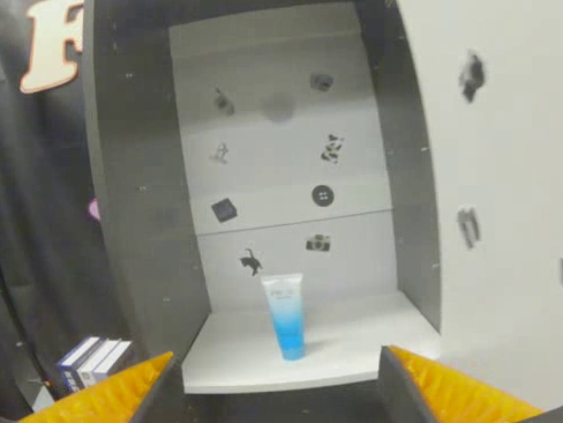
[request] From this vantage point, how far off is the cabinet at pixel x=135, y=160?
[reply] 453 mm
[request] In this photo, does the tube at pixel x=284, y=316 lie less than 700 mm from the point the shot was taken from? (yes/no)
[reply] yes
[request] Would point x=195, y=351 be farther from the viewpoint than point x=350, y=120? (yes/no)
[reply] no
